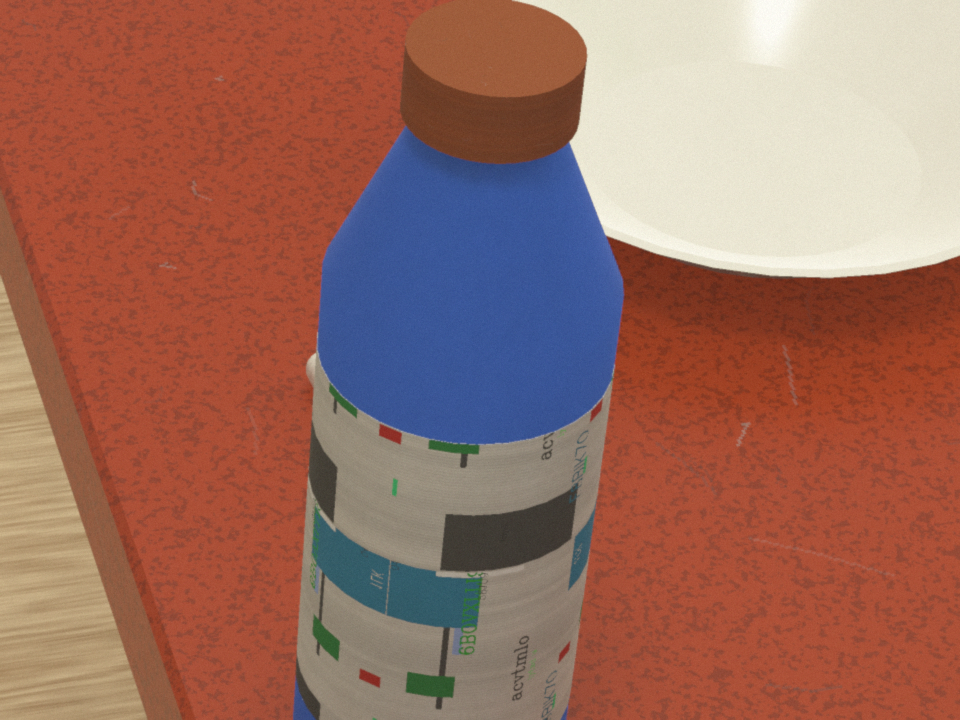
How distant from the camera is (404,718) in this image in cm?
59.9

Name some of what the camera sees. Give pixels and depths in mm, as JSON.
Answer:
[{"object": "bottle", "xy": [461, 390], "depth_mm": 552}]

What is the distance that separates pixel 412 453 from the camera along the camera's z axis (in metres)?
0.562

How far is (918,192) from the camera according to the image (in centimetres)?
78.8

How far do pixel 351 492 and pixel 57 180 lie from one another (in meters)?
0.219

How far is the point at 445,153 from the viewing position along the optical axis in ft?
1.766

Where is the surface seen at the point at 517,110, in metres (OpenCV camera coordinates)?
(0.006, -0.040, 0.531)

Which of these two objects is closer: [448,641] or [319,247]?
[448,641]

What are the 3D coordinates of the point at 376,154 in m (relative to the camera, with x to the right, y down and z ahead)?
(-0.025, -0.049, 0.790)

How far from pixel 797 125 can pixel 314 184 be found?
121mm

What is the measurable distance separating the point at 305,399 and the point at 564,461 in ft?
0.501

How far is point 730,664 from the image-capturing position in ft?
2.160

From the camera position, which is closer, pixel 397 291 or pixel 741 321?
pixel 397 291

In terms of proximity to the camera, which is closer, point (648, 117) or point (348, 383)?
point (348, 383)

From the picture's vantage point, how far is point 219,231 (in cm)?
76.0

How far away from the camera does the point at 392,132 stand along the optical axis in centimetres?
79.8

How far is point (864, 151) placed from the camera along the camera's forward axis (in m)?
0.800

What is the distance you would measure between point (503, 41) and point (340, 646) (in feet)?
0.398
